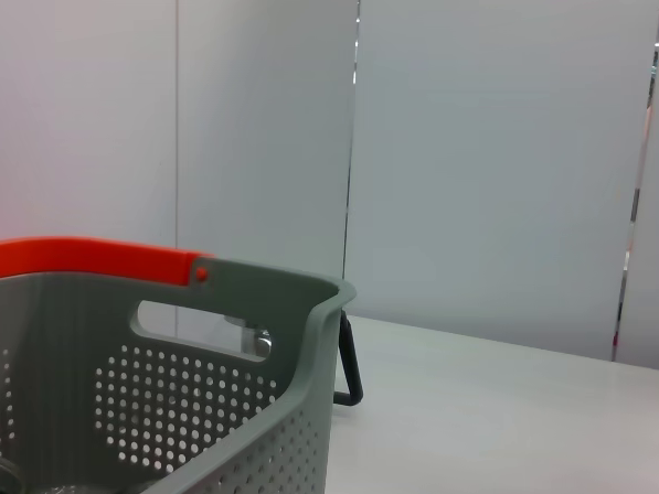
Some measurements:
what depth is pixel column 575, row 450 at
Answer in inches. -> The camera is separated from pixel column 575, row 450 by 24 inches.
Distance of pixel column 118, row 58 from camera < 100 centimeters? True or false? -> True.
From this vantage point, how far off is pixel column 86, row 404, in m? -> The camera sees pixel column 86, row 404 at a depth of 0.48 meters.
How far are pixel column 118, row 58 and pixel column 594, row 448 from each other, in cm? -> As the crow flies, pixel column 118, row 58 to pixel column 594, row 448 is 54 centimeters.
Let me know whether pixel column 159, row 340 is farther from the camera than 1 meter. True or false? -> False.
